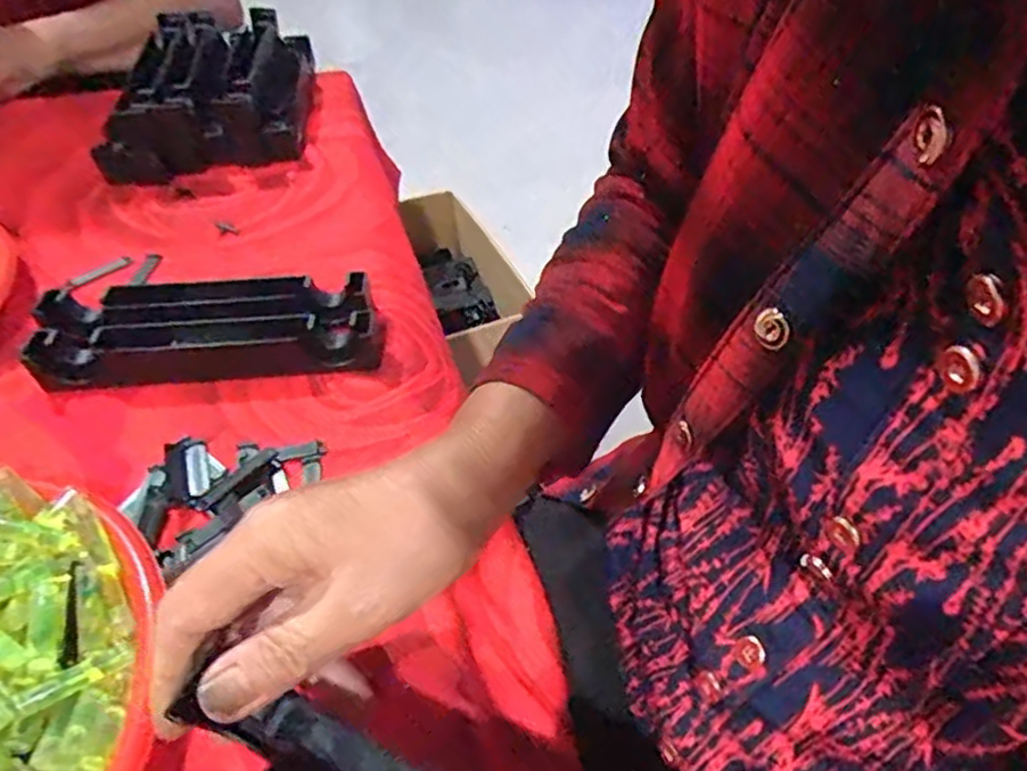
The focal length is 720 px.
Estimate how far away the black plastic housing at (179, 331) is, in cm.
44.4
